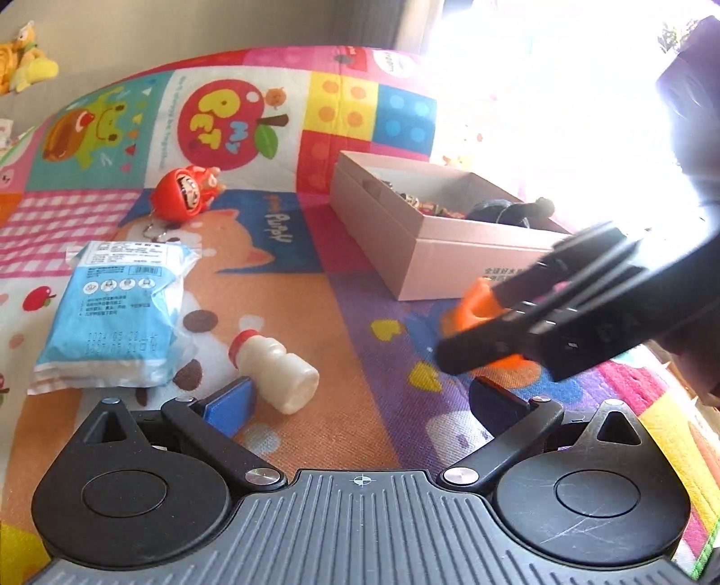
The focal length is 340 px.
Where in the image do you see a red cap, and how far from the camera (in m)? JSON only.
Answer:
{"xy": [237, 344], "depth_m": 0.160}

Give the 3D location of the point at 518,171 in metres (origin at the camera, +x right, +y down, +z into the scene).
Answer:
(0.291, -0.233, 0.543)

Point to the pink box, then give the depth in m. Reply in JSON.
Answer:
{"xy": [450, 270], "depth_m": 0.250}

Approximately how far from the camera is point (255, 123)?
378 millimetres

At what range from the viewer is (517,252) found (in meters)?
0.264

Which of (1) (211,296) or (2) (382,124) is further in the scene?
(2) (382,124)

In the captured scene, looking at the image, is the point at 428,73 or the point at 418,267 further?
the point at 428,73

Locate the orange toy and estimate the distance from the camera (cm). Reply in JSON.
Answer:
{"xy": [482, 302], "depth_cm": 18.4}

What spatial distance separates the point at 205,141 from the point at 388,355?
0.353m

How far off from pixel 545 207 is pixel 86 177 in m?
0.527

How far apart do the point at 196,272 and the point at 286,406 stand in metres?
0.142

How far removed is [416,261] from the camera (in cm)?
23.5

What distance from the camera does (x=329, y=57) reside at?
41.0 centimetres

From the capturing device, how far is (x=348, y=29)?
81.5 cm

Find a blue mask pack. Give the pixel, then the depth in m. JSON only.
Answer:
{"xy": [113, 324], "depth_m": 0.122}

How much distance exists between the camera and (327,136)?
1.367 feet

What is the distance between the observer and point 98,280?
13.2 cm

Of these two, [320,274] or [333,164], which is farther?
[333,164]

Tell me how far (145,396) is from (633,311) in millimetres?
208

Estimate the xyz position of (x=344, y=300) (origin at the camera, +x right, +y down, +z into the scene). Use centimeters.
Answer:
(-1.1, 0.2, 24.0)

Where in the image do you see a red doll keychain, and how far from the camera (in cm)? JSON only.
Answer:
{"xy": [187, 189], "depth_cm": 27.1}

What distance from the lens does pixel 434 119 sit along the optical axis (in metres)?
0.460
